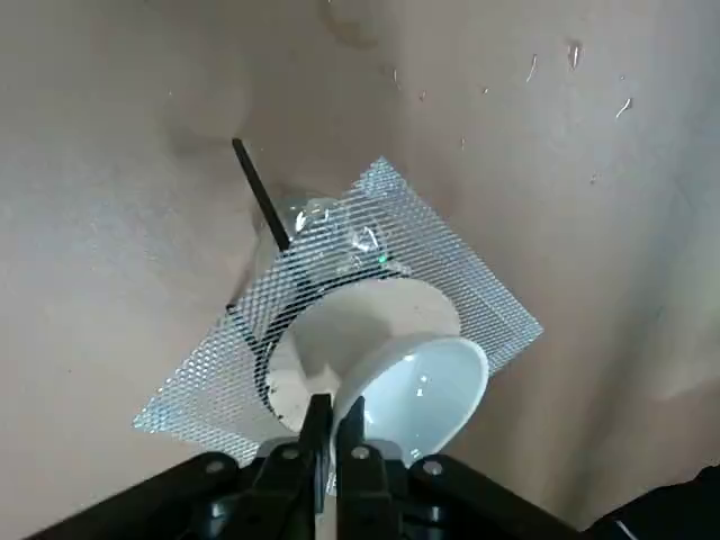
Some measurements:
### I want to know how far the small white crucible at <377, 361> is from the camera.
139 mm

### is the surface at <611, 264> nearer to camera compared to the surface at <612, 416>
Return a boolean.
True

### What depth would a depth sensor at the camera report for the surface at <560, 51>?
282 mm

